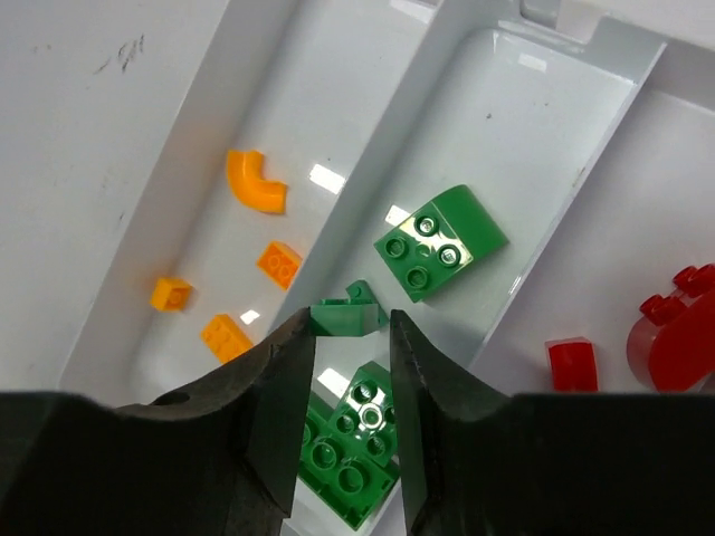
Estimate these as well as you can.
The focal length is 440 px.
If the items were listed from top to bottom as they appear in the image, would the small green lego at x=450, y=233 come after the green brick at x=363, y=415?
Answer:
no
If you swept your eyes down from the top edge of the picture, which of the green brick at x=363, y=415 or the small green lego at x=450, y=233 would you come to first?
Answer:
the small green lego
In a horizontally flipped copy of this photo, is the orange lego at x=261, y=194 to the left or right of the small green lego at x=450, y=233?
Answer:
right
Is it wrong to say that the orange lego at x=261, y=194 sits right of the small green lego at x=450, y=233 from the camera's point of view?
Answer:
yes
